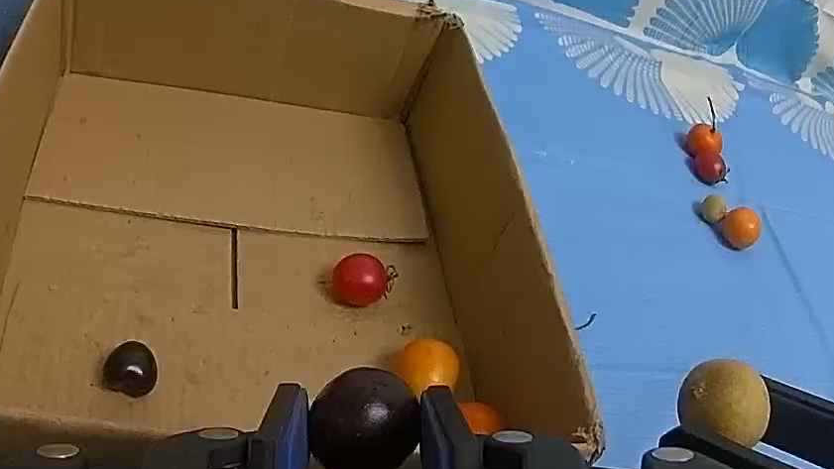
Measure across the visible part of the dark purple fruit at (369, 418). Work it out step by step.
True size ≈ 2.3 cm
Edge pixels: (323, 465), (404, 384)
Apparent size = √((404 − 323)² + (465 − 384)²) = 115 px
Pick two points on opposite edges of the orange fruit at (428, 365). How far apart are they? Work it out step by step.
True size ≈ 3.1 cm
Edge pixels: (407, 344), (449, 386)
Apparent size = √((449 − 407)² + (386 − 344)²) = 59 px
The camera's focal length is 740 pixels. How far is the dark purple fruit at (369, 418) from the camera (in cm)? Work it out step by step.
Distance from the camera = focal length × true size / apparent size = 740 × 2.3 / 115 = 14.8 cm
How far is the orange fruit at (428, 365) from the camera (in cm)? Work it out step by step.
Distance from the camera = focal length × true size / apparent size = 740 × 3.1 / 59 = 38.9 cm
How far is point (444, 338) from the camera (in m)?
0.431
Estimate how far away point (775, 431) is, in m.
0.179
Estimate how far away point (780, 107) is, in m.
0.825
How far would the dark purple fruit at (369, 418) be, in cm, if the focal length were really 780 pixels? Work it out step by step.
Distance from the camera = focal length × true size / apparent size = 780 × 2.3 / 115 = 15.6 cm
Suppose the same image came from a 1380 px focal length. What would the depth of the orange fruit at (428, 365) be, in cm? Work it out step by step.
Distance from the camera = focal length × true size / apparent size = 1380 × 3.1 / 59 = 72.5 cm
